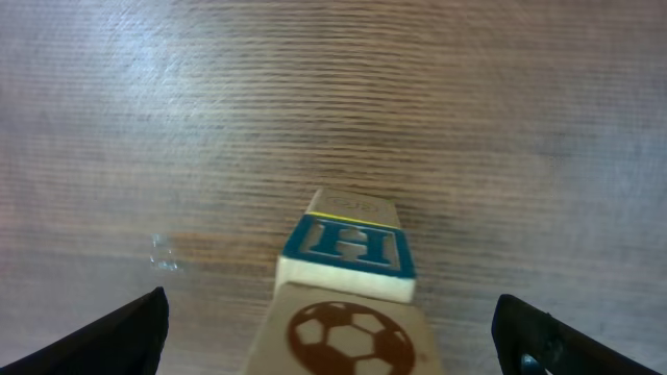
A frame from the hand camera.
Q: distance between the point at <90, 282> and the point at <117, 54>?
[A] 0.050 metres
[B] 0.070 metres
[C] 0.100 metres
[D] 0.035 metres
[C]
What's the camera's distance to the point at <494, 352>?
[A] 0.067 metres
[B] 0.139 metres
[B]
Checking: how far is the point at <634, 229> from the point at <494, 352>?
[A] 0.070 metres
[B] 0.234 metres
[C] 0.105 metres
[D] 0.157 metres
[A]
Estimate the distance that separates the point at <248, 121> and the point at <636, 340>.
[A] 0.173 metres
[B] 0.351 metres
[A]
